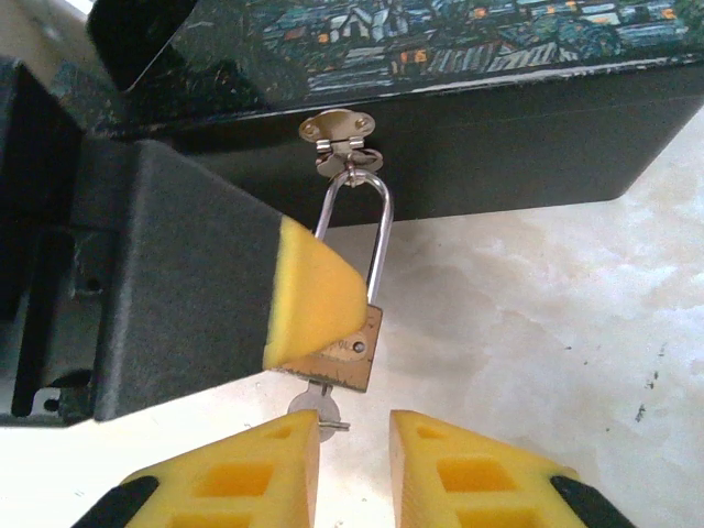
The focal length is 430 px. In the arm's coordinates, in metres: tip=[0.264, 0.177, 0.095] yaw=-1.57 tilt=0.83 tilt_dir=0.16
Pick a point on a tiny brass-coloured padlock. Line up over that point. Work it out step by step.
Tiny brass-coloured padlock: pixel (354, 350)
Where the gripper would land: (391, 433)
Gap right in the image ≈ -0.004 m
Gap up in the image ≈ 0.023 m
Image right, in the arm's axes = (cos(yaw), sin(yaw)) = (cos(-1.57), sin(-1.57)) = (0.001, -1.000)
Image up, in the arm's axes = (-sin(yaw), cos(yaw)) = (1.000, 0.001)
Move = gap right × image right + gap up × image up = -0.004 × (0.001, -1.000) + 0.023 × (1.000, 0.001) = (0.023, 0.004) m
New position = tip + move = (0.264, 0.177) + (0.023, 0.004) = (0.287, 0.181) m
Length of the move = √(0.023² + 0.004²) = 0.023 m
Lined up already (within 0.02 m)? 0.023 ≥ 0.02, so no
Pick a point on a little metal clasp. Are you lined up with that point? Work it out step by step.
Little metal clasp: pixel (336, 131)
Where the gripper would land: (391, 433)
Gap right in the image ≈ -0.007 m
Gap up in the image ≈ 0.088 m
Image right, in the arm's axes = (cos(yaw), sin(yaw)) = (cos(-1.57), sin(-1.57)) = (0.001, -1.000)
Image up, in the arm's axes = (-sin(yaw), cos(yaw)) = (1.000, 0.001)
Move = gap right × image right + gap up × image up = -0.007 × (0.001, -1.000) + 0.088 × (1.000, 0.001) = (0.088, 0.007) m
New position = tip + move = (0.264, 0.177) + (0.088, 0.007) = (0.352, 0.184) m
Length of the move = √(0.088² + 0.007²) = 0.088 m
Lined up (within 0.02 m)? 0.088 ≥ 0.02, so no
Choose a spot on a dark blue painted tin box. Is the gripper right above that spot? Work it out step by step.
Dark blue painted tin box: pixel (495, 144)
Where the gripper would land: (391, 433)
Gap right in the image ≈ 0.044 m
Gap up in the image ≈ 0.092 m
Image right, in the arm's axes = (cos(yaw), sin(yaw)) = (cos(-1.57), sin(-1.57)) = (0.001, -1.000)
Image up, in the arm's axes = (-sin(yaw), cos(yaw)) = (1.000, 0.001)
Move = gap right × image right + gap up × image up = 0.044 × (0.001, -1.000) + 0.092 × (1.000, 0.001) = (0.092, -0.044) m
New position = tip + move = (0.264, 0.177) + (0.092, -0.044) = (0.356, 0.133) m
Length of the move = √(0.092² + (-0.044)²) = 0.102 m
Lined up (within 0.02 m)? 0.102 ≥ 0.02, so no
